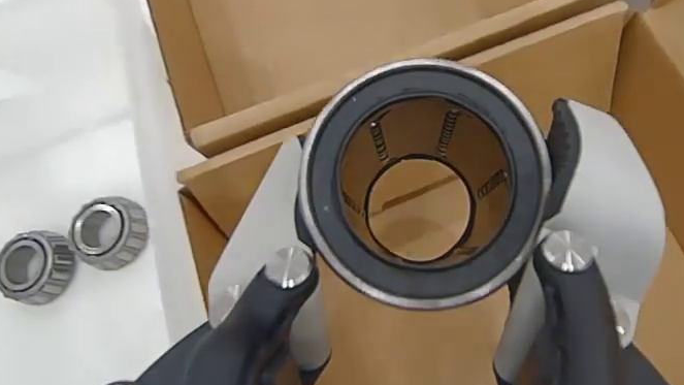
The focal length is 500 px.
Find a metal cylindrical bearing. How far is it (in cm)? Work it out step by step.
Location: (35, 264)
Edges: (27, 302), (41, 231)
Apparent size = √((41 - 27)² + (302 - 231)²) = 72 px
Real size ≈ 3.6 cm
Depth = focal length × real size / apparent size = 500 × 3.6 / 72 = 25.0 cm
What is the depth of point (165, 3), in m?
0.26
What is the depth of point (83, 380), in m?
0.24
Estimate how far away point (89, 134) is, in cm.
28.8
